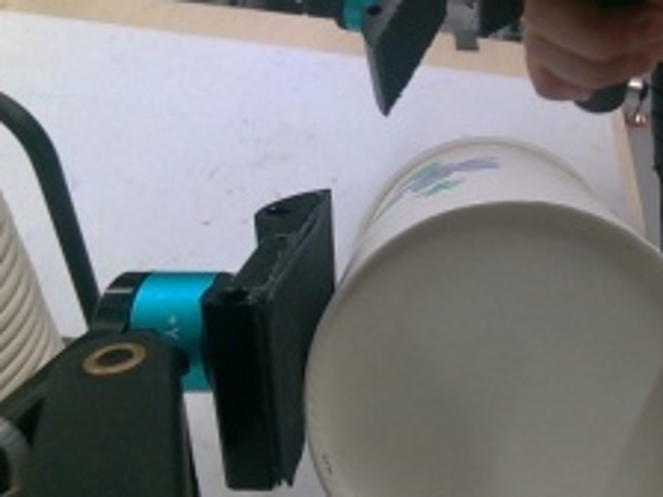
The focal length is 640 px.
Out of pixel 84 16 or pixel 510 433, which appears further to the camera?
pixel 84 16

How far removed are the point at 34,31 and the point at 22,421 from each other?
540 mm

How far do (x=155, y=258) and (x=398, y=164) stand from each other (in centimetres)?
14.8

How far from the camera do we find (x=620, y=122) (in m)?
0.428

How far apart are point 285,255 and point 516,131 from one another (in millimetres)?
368

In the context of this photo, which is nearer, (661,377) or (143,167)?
(661,377)

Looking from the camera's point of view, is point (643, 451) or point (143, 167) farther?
point (143, 167)

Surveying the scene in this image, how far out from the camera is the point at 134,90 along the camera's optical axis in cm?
46.3

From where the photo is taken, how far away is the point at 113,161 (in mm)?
396

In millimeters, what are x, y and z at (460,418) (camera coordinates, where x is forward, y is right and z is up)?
(78, 16, -21)

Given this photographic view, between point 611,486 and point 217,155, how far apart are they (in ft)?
1.144

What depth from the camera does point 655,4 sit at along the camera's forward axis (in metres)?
0.196

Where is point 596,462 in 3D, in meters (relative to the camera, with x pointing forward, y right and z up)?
(0.076, 0.033, -0.027)

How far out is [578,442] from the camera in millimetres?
76

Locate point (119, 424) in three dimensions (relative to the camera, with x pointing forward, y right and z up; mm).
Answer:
(64, -19, -16)

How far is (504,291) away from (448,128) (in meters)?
0.366

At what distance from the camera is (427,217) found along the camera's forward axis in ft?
0.235

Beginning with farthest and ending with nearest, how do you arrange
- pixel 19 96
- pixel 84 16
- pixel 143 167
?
pixel 84 16
pixel 19 96
pixel 143 167

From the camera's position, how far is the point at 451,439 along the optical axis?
7.9cm

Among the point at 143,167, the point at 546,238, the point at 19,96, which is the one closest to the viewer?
the point at 546,238

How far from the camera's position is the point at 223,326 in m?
0.079

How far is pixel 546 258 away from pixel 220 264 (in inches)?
10.50

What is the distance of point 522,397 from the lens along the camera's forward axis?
2.98 inches
